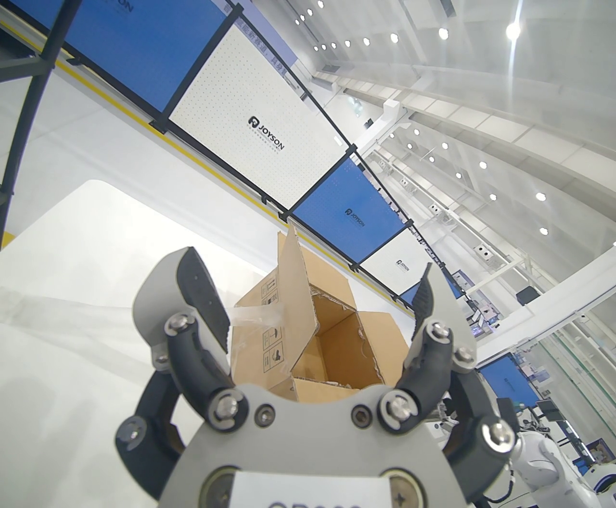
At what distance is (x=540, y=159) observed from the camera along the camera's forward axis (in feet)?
14.593

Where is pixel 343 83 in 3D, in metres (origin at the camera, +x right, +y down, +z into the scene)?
(0.869, -5.013, 6.566)

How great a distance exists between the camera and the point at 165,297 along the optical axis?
8.2 centimetres

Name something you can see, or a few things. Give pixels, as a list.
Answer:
- box [311, 336]

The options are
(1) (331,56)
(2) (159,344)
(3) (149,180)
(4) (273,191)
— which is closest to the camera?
(2) (159,344)

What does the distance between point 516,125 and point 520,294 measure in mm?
3838

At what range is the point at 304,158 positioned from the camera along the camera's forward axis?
2.416m

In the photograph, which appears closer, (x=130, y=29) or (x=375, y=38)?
(x=130, y=29)

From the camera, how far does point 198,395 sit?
0.066 m

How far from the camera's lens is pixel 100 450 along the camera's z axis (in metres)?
0.247

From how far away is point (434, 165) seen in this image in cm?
694.0

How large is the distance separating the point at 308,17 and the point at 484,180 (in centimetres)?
659.5

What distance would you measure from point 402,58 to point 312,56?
8.586 feet

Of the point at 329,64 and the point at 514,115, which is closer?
the point at 514,115

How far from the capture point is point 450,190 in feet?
22.568

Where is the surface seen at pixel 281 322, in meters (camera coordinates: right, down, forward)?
(-0.051, 0.112, 0.376)

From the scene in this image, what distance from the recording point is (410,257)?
12.028 feet

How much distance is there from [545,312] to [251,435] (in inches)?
276.55
